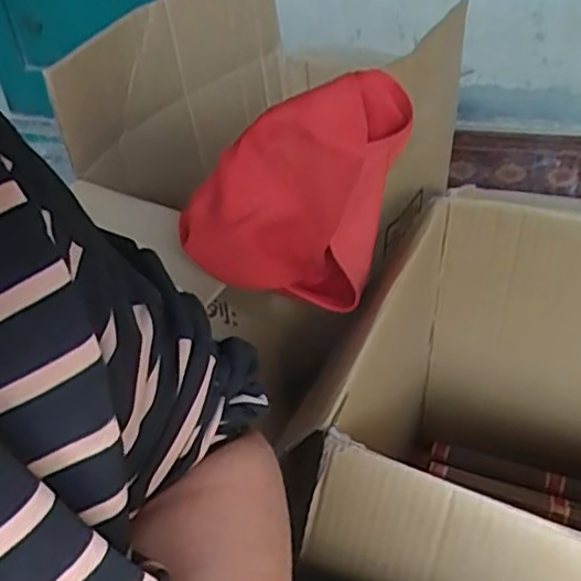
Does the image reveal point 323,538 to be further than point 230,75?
No

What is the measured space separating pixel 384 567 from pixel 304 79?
0.725 meters

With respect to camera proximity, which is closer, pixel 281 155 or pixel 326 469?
pixel 326 469

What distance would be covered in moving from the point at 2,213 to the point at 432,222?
0.560 meters

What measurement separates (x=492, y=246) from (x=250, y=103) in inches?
19.37

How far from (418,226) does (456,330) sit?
0.179m

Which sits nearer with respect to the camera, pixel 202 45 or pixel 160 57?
pixel 160 57

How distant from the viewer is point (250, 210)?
58.0cm

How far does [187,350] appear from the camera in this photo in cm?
26.4

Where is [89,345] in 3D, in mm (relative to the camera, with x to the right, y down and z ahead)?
(-51, 14, 176)

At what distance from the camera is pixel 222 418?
0.286 metres

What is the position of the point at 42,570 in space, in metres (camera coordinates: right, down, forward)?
(-0.057, 0.065, 0.161)

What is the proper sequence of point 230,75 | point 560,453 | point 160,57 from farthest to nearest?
point 230,75
point 160,57
point 560,453

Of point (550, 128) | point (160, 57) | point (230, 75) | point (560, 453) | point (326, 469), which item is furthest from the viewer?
point (550, 128)

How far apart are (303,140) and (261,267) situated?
0.112 m

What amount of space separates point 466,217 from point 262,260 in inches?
8.84

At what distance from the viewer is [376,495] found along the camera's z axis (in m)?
0.457

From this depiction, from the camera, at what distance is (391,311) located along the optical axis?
2.566 feet

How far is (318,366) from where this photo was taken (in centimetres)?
69.8

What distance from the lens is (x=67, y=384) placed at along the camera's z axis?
176 millimetres

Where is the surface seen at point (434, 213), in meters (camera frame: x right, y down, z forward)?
(0.141, -0.075, 0.676)

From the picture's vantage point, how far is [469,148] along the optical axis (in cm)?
129.5

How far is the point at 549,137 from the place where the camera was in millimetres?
1221
